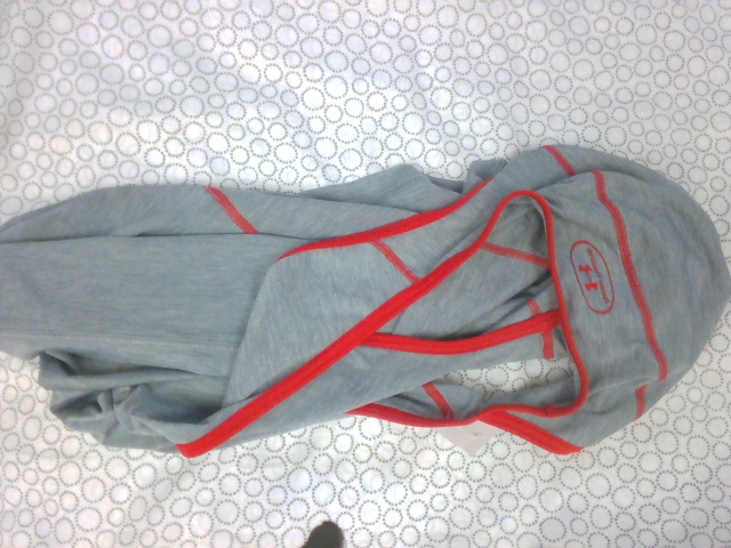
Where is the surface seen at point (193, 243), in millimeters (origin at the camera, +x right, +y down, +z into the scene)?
(-120, -16, 478)

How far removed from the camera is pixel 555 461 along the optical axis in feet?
1.552

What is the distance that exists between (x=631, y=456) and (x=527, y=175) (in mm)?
203

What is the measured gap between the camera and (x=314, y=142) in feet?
1.606

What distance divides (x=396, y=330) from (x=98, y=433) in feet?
0.695

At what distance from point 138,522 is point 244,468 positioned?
8.0 cm

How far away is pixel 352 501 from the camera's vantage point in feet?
1.552

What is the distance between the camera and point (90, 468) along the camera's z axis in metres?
0.480

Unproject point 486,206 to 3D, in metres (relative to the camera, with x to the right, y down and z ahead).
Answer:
(0.081, -0.042, 0.470)

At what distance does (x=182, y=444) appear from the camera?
0.444m

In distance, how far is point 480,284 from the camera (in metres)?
0.466

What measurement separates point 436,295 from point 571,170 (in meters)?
0.124

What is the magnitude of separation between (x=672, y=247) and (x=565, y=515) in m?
0.193

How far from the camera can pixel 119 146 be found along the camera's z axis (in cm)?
49.1

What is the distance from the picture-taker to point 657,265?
1.514 feet

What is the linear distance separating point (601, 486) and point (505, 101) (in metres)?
0.273

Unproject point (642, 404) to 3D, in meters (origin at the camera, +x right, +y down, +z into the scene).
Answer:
(0.183, 0.091, 0.463)

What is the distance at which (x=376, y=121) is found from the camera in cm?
48.9
